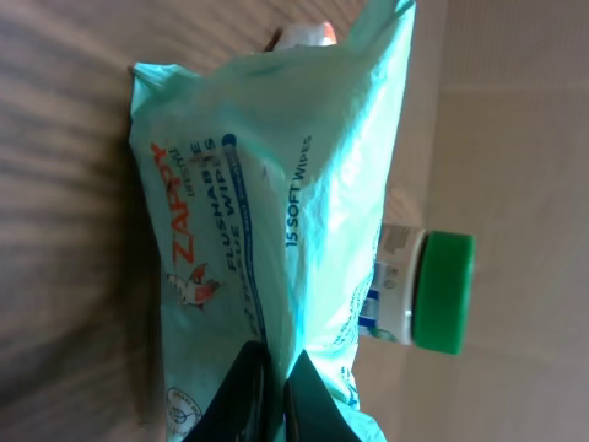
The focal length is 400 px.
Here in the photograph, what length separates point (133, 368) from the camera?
0.122 meters

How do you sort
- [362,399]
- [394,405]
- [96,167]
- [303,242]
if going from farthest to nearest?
1. [394,405]
2. [362,399]
3. [96,167]
4. [303,242]

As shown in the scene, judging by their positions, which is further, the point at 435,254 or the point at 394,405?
the point at 394,405

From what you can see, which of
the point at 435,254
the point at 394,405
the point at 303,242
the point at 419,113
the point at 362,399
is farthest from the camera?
the point at 394,405

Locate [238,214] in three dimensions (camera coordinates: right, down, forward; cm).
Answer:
(-1.2, -0.1, 8.5)

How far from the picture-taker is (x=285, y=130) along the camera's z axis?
85mm

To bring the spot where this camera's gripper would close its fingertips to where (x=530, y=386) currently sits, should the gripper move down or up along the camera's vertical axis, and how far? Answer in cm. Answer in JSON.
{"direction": "down", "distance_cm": 20.9}

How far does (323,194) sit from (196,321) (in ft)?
0.162

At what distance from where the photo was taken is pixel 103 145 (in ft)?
0.345

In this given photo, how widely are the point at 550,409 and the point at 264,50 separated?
66.3 centimetres

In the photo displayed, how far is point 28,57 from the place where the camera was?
8.6 centimetres

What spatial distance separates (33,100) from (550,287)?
665 mm

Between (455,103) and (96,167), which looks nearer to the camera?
(96,167)

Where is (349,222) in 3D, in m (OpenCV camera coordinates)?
(0.011, 0.000, 0.083)

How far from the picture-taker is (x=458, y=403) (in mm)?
633

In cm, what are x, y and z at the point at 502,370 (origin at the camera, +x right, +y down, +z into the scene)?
(31.3, 22.5, 60.9)

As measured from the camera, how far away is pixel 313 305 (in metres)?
0.079

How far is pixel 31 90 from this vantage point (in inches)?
3.40

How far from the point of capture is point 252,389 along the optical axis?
70mm

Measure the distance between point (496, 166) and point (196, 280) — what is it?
0.610m

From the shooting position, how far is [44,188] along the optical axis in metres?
0.091

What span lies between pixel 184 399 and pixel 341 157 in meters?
0.078

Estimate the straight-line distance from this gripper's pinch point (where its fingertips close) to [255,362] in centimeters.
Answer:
1.5

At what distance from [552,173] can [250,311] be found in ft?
2.051

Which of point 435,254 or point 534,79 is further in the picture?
point 534,79

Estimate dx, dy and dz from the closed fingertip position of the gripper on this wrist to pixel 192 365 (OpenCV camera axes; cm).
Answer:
(-2.3, 0.3, 0.8)

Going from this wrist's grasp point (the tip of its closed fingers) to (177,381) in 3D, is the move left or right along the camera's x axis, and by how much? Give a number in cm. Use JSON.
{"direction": "left", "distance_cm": 2.8}
